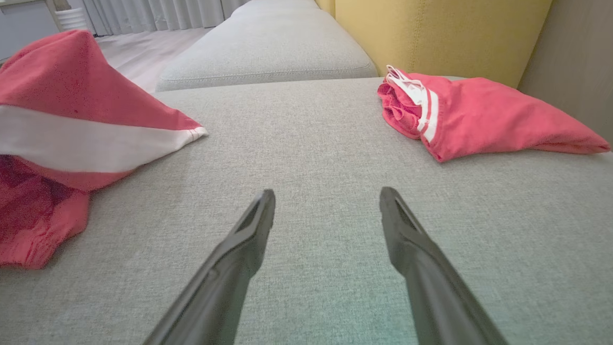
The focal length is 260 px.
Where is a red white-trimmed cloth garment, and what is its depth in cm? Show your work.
Position in the image: (469, 115)
Edges: (383, 109), (602, 138)
Span in pixels = √((602 - 383)² + (138 - 109)²) = 221 px
Real span ≈ 21.7 cm
Distance = focal length × real span / span in pixels = 260 × 21.7 / 221 = 25.5 cm
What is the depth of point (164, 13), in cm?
322.2
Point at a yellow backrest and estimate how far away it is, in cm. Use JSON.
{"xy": [441, 19], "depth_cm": 50.5}
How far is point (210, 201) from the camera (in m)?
0.197
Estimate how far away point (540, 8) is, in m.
0.502
